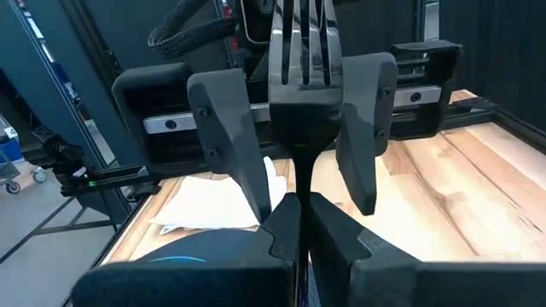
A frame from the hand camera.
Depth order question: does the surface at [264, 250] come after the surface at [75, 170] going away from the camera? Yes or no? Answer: no
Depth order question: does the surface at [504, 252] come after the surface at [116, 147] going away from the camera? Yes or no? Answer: no
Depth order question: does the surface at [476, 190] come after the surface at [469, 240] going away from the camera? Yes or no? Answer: yes
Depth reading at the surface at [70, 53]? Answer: about 48.7 inches
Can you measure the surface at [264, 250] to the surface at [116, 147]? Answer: about 65.1 inches
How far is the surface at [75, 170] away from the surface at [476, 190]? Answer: about 33.5 inches
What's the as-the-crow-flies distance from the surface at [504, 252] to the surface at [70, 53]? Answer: about 63.4 inches
